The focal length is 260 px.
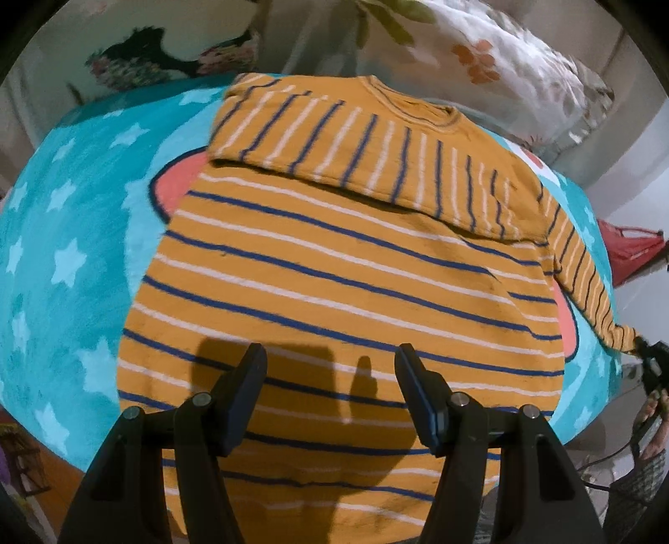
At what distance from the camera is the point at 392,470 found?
0.129 meters

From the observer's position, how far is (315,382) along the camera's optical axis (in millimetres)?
152

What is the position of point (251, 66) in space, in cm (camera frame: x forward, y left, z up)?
(27.4, 12.1, 32.1)

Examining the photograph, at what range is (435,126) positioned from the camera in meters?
0.270

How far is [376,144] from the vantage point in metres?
0.212

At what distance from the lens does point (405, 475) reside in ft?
0.420

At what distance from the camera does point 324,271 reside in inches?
7.06

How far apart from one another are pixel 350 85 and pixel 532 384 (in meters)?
0.390

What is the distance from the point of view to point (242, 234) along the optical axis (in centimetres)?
17.7

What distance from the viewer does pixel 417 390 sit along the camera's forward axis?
0.277 ft

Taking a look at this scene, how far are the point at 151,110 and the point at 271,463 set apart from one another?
0.397 metres

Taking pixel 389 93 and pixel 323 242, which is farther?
pixel 389 93

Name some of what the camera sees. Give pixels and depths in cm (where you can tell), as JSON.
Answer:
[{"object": "turquoise star blanket", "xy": [75, 234]}, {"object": "floral pillow", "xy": [523, 71]}, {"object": "mustard-yellow sweater", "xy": [335, 285], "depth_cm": 17.7}]

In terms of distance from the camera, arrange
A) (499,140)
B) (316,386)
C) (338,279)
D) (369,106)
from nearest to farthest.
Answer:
1. (316,386)
2. (338,279)
3. (369,106)
4. (499,140)

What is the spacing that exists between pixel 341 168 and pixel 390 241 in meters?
0.072

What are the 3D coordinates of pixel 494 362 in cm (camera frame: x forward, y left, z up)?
(17.4, -13.6, -6.9)

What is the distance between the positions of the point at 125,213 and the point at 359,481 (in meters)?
0.284

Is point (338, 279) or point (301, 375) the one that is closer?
point (301, 375)
